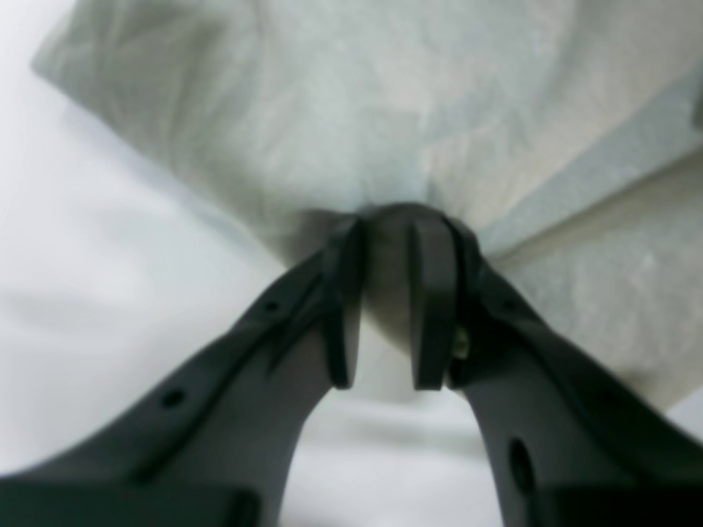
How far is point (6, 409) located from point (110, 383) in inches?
2.00

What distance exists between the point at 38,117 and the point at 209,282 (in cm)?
6.2

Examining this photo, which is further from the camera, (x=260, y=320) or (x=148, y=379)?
(x=148, y=379)

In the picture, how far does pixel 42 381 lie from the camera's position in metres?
0.150

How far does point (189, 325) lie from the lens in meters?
0.128

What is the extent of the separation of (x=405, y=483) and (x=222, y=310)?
0.085m

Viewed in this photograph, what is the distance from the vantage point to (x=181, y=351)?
132 mm

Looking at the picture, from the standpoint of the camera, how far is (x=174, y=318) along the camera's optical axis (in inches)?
5.02

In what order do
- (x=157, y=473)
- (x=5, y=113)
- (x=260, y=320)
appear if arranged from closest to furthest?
1. (x=157, y=473)
2. (x=260, y=320)
3. (x=5, y=113)

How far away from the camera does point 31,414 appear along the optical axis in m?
0.158

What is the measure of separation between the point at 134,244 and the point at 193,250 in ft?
0.055

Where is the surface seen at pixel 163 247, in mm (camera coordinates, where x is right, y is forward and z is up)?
(-53, 121, 4)

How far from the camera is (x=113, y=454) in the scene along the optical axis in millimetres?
54

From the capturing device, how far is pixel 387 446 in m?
0.132

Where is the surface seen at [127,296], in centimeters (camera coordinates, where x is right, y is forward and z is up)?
(-6.7, 12.8, -1.0)

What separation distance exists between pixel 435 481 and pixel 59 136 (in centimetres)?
15.3

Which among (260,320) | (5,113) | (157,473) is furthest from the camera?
(5,113)

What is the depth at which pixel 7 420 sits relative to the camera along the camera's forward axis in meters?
0.162

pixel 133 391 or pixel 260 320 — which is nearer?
pixel 260 320

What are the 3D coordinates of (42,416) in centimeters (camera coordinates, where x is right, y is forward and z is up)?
(-11.1, 15.7, -5.6)

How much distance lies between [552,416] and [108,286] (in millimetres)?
126

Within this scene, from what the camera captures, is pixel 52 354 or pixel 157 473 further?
pixel 52 354

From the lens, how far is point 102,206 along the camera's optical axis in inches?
4.72
